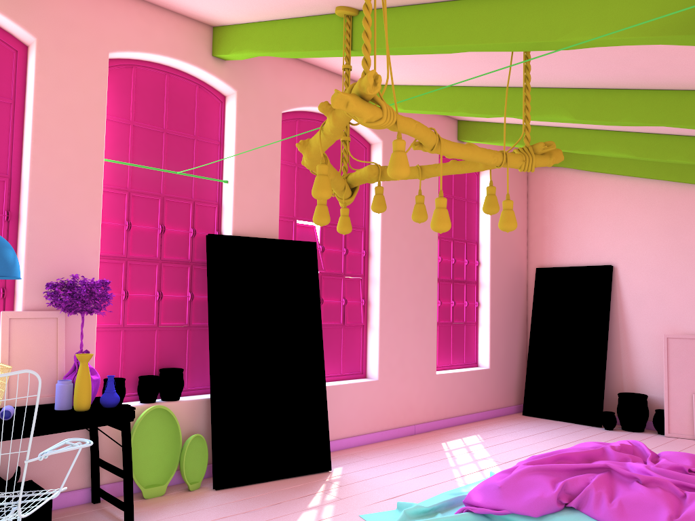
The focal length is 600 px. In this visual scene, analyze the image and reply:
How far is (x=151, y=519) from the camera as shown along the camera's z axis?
14.2 feet

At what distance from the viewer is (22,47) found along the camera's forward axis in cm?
464

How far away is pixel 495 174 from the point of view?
8.86 meters

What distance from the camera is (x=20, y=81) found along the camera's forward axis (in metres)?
4.63

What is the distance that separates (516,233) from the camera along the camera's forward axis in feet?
30.3

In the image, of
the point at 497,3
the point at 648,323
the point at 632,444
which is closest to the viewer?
the point at 497,3

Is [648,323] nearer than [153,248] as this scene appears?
No

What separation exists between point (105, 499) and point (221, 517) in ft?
2.97

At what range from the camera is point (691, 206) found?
7.77 meters

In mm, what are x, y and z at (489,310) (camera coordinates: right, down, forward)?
(2046, 618, 8662)

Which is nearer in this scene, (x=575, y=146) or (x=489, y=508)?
(x=489, y=508)

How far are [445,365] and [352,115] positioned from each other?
6.11 metres

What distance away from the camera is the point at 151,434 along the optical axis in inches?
197

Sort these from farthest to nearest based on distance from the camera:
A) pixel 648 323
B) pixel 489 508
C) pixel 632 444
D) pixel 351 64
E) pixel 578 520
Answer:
1. pixel 648 323
2. pixel 351 64
3. pixel 632 444
4. pixel 489 508
5. pixel 578 520

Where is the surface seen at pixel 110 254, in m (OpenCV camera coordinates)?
(-2.00, -0.11, 5.07)

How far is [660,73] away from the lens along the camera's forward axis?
4.20 meters

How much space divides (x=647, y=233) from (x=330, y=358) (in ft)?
15.5

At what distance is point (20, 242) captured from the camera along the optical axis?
451cm

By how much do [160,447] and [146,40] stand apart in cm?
345

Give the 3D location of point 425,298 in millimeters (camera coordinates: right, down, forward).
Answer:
(986, 390, 7634)

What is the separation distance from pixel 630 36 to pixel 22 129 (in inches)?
166

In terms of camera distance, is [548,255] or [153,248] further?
[548,255]

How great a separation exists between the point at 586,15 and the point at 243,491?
4254 mm
